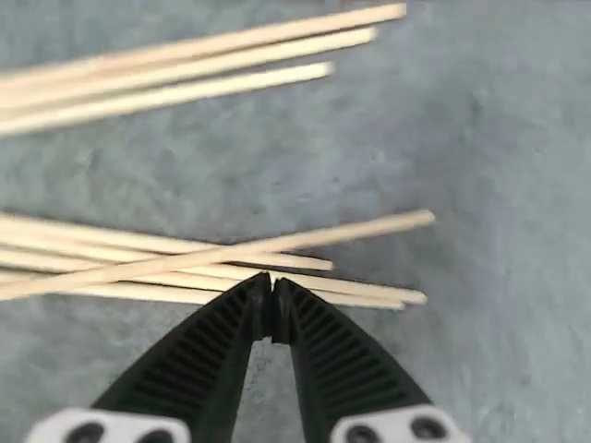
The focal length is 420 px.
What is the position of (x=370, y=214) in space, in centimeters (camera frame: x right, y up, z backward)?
(4.0, 0.3, -20.6)

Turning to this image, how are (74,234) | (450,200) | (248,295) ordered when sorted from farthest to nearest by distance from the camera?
(450,200)
(74,234)
(248,295)

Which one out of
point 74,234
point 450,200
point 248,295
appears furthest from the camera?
point 450,200

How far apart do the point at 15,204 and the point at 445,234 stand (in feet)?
0.647

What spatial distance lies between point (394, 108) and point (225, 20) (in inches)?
3.42

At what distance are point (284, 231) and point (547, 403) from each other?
216 millimetres

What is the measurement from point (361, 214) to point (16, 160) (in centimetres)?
14.6

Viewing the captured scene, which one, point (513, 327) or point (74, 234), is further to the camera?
point (513, 327)

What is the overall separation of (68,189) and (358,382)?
5.21 inches

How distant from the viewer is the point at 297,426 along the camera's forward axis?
0.691 ft

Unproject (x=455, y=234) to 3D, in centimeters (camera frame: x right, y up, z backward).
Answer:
(8.9, -0.7, -22.5)

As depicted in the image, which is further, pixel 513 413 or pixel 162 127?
pixel 513 413

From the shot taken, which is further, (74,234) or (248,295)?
(74,234)

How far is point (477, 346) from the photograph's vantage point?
0.241 meters

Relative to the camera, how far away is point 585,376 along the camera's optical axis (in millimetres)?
278

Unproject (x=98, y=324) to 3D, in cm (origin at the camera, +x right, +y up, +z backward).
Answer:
(-7.9, -4.3, -17.3)

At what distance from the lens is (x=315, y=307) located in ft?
0.378

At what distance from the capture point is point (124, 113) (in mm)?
165

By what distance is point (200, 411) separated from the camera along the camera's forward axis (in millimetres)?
81

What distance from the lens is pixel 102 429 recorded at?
71 millimetres

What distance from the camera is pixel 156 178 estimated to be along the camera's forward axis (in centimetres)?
17.2

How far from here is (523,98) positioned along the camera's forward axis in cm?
22.5

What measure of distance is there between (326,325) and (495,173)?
16.4 centimetres
